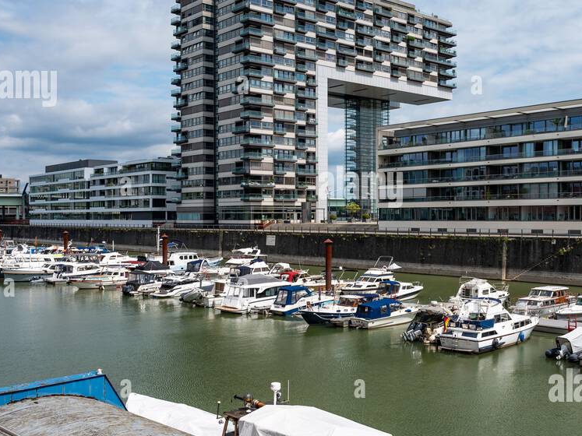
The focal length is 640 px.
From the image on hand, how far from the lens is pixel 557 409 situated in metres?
23.9

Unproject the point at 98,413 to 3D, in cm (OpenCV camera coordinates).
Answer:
(-397, 407, 1380)

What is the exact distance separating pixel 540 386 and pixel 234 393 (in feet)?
43.6

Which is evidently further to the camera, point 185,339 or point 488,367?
point 185,339

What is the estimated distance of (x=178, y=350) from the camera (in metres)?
37.6

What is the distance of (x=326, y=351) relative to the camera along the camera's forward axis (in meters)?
35.9

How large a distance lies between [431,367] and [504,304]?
14025 mm

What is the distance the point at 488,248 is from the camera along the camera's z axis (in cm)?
6600

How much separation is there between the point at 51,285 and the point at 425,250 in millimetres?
42096

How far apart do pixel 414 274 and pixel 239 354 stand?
132ft

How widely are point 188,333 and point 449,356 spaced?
17.8 metres

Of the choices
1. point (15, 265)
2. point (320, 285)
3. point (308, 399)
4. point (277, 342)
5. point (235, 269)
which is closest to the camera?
point (308, 399)

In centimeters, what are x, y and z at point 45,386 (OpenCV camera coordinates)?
(-620, 431, 1706)

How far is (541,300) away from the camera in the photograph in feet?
138

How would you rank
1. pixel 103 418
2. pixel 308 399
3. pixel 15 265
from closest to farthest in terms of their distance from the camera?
pixel 103 418 → pixel 308 399 → pixel 15 265

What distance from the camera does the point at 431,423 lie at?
22.8 metres

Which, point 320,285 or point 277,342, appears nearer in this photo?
point 277,342

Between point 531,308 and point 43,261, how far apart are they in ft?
205

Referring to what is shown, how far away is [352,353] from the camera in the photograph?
34.9 metres

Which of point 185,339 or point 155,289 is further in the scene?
point 155,289

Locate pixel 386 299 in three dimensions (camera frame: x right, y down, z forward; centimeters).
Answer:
(650, 556, 4309)

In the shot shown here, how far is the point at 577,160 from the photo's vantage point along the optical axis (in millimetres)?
74565

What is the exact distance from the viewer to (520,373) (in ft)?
96.8
